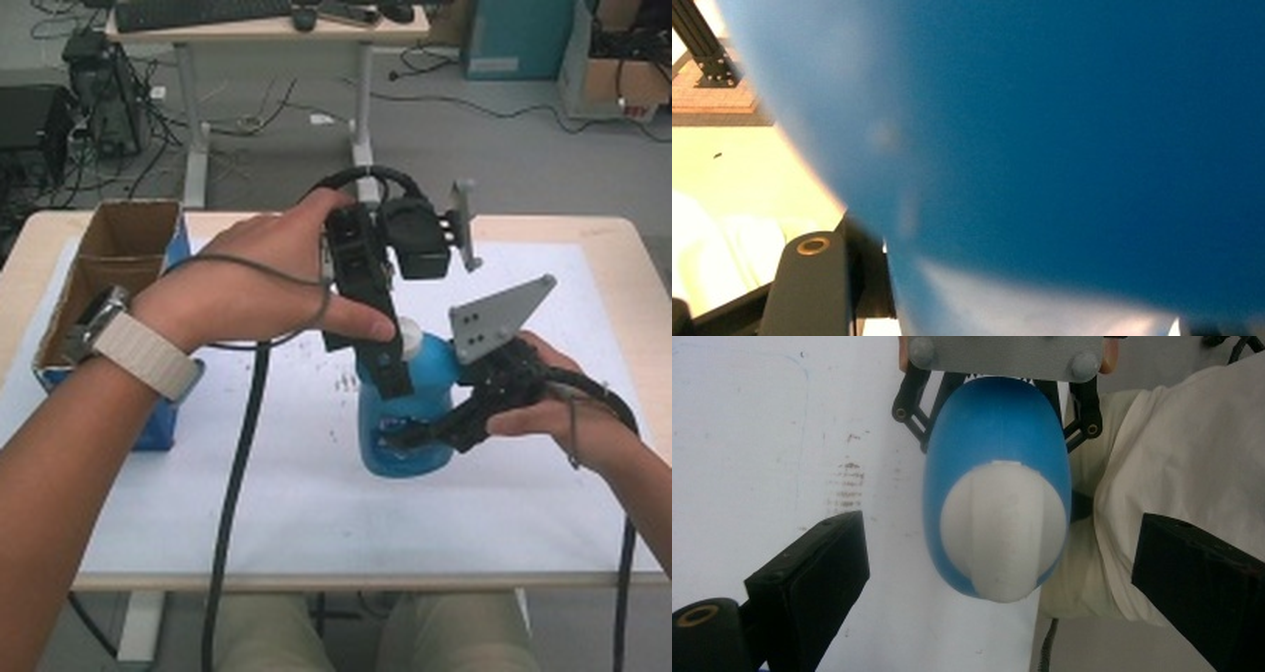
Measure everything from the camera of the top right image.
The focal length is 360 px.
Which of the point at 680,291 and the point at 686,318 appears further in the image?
the point at 680,291

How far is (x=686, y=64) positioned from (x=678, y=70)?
0.107ft

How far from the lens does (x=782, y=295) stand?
0.202 feet

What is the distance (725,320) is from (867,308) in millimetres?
28

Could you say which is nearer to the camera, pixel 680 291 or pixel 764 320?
pixel 764 320

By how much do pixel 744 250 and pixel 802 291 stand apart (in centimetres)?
36.5

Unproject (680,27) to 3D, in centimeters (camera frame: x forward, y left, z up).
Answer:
(94.1, 76.1, 37.2)

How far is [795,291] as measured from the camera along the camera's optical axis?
0.062 m

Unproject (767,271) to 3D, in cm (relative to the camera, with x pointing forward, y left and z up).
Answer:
(37.8, 21.0, -10.8)

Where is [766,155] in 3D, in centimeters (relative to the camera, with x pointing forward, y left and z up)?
(94.0, 53.0, 3.3)

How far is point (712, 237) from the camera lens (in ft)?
1.067

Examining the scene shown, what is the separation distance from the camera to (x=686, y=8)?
0.920 meters

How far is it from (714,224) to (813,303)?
35.1cm

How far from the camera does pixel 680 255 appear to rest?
0.975 feet

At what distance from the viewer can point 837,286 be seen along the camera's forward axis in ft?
0.209

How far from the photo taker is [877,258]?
0.082 metres

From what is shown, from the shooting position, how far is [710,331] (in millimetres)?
65

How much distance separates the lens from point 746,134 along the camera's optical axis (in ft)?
3.247

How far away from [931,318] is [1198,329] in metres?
0.051
